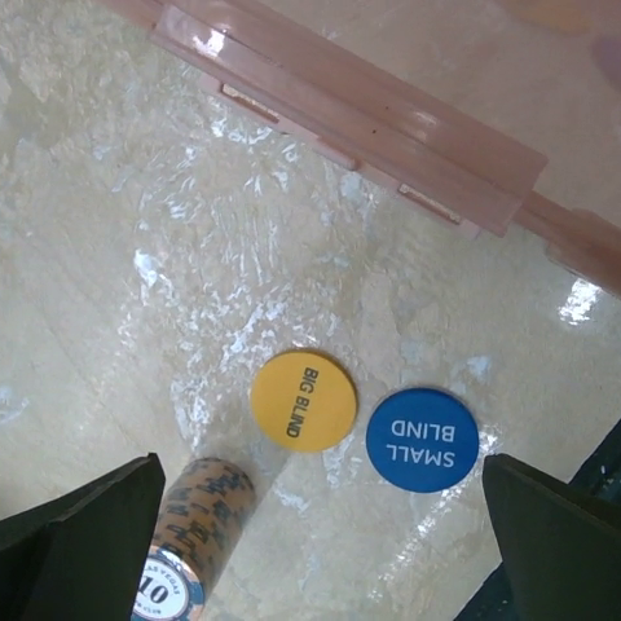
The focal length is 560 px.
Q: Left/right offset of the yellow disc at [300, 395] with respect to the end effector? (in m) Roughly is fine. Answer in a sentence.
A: With respect to the gripper tips, the lateral displacement of the yellow disc at [300, 395] is 0.01 m left.
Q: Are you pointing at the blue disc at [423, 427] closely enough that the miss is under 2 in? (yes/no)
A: No.
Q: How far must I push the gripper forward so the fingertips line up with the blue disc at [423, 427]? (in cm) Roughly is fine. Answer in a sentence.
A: In the gripper's forward direction, the gap from the tips to the blue disc at [423, 427] measures 6 cm.
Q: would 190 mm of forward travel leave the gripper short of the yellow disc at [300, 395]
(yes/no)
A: No.
